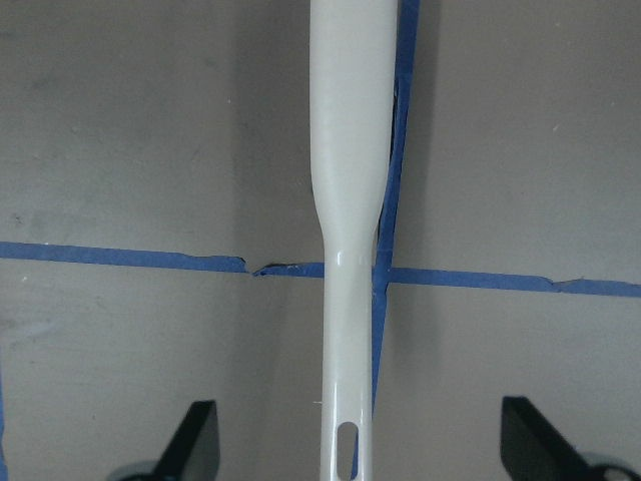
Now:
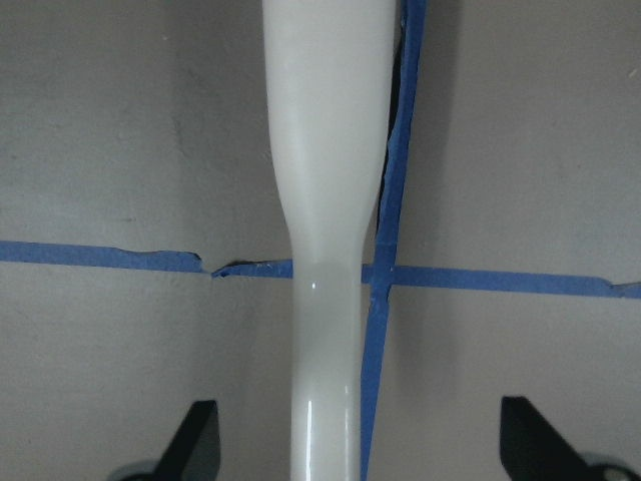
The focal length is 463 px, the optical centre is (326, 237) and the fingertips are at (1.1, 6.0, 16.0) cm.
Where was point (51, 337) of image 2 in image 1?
[123, 325]
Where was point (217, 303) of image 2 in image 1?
[256, 297]
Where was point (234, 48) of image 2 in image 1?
[279, 108]
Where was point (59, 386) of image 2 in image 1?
[124, 366]
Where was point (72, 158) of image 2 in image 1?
[153, 186]
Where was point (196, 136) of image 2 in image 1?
[248, 170]
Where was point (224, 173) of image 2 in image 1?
[267, 198]
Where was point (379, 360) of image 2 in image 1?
[379, 344]
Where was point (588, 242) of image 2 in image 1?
[532, 249]
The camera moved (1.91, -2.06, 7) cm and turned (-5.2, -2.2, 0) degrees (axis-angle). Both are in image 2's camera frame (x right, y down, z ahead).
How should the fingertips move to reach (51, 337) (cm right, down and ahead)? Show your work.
Same point in image 1: (123, 325)
Lens distortion: small
Without the rotation = (123, 325) rotated by (5.2, 2.2, 0) degrees = (146, 281)
Parallax in x = 146 - 51 = 95 px
Pixels from centre = 146 - 326 = -180 px
Depth = (focal length · move right - pixels from centre · move ahead) / parallax = (463 · 1.91 - (-180) · 7) / 95 = (884.33 - (-1260)) / 95 = 2144.33 / 95 = 22.6 cm
Right of the camera = (x - centre x) · depth / focal length = (51 - 326) · 22.6 / 463 = -13.4 cm
Down from the camera = (y - centre y) · depth / focal length = (337 - 237) · 22.6 / 463 = 4.9 cm
From the fingertips = (right, down, depth) - fingertips = (-13.4, 4.9, 22.6) - (1.1, 6.0, 16.0) = (-14.5, -1.1, 6.6) cm
Would closing now pinch that exact spot? no
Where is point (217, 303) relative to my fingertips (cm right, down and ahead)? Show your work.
Same point in image 1: (256, 297)
Lens distortion: small
Without the rotation = (256, 297) rotated by (5.2, 2.2, 0) degrees = (275, 254)
Parallax in x = 275 - 217 = 58 px
Pixels from centre = 275 - 326 = -51 px
Depth = (focal length · move right - pixels from centre · move ahead) / parallax = (463 · 1.91 - (-51) · 7) / 58 = (884.33 - (-357)) / 58 = 1241.33 / 58 = 21.4 cm
Right of the camera = (x - centre x) · depth / focal length = (217 - 326) · 21.4 / 463 = -5.0 cm
Down from the camera = (y - centre y) · depth / focal length = (303 - 237) · 21.4 / 463 = 3.1 cm
From the fingertips = (right, down, depth) - fingertips = (-5.0, 3.1, 21.4) - (1.1, 6.0, 16.0) = (-6.1, -2.9, 5.4) cm
Would closing now pinch that exact spot? no
